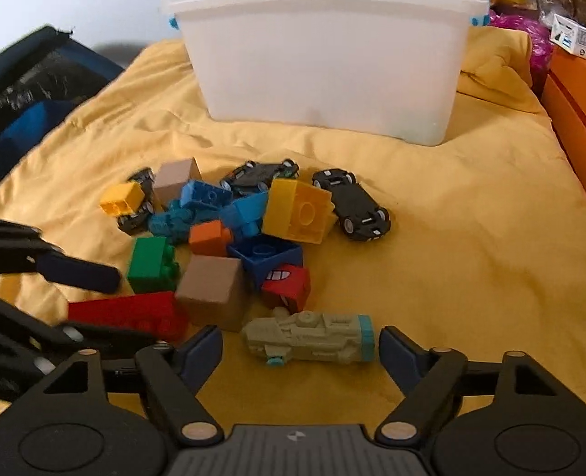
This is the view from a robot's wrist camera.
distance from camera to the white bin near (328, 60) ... 10 in
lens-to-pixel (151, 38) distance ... 33 in
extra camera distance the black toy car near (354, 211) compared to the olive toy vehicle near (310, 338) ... 3 in
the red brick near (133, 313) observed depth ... 7 in
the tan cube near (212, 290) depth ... 7 in
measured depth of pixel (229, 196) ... 9 in
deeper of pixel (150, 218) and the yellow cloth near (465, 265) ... Pixel (150, 218)
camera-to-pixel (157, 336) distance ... 6 in
